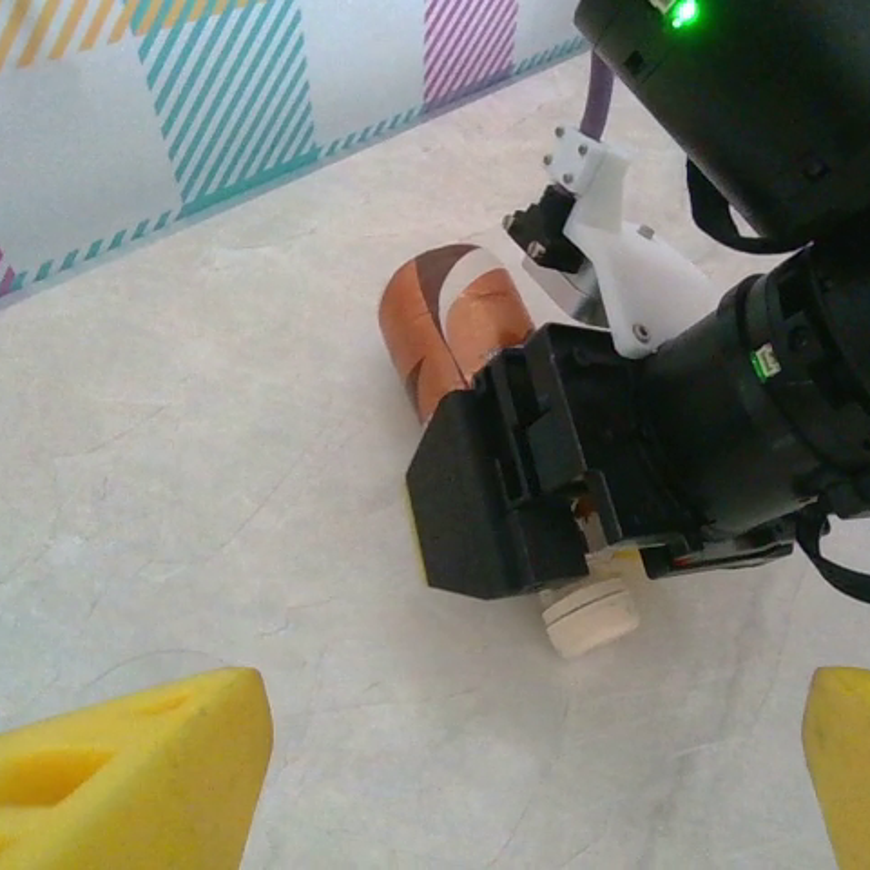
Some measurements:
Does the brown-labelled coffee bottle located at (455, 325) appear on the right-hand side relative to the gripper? No.
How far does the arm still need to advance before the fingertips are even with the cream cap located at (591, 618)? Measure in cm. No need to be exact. Around 12 cm forward.
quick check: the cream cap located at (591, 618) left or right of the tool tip My answer: right.
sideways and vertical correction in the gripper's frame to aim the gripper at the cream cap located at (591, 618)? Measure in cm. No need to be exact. Move the gripper 2 cm right and 9 cm down.
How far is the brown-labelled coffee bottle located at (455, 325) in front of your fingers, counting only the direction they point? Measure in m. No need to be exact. About 0.19 m, forward only.
